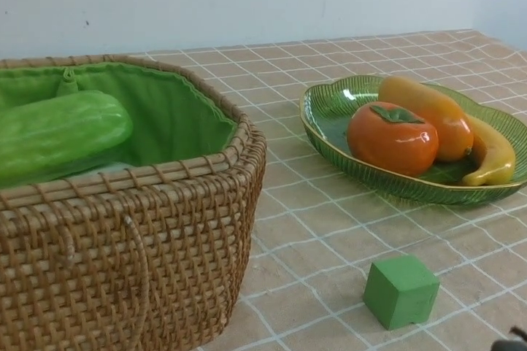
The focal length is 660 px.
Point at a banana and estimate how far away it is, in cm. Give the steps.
Location: (491, 152)
Endpoints: (472, 151), (514, 154)
Apparent size = √((514 - 472)² + (154 - 151)²) = 42 px
True size ≈ 4.0 cm
Distance from the camera = focal length · true size / apparent size = 660 · 4.0 / 42 = 62.9 cm
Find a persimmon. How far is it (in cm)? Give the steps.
Location: (390, 136)
Endpoints: (349, 121), (435, 154)
Apparent size = √((435 - 349)² + (154 - 121)²) = 92 px
True size ≈ 8.8 cm
Distance from the camera = focal length · true size / apparent size = 660 · 8.8 / 92 = 63.1 cm
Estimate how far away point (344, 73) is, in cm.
91.9
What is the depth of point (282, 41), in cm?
96.9
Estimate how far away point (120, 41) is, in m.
0.814
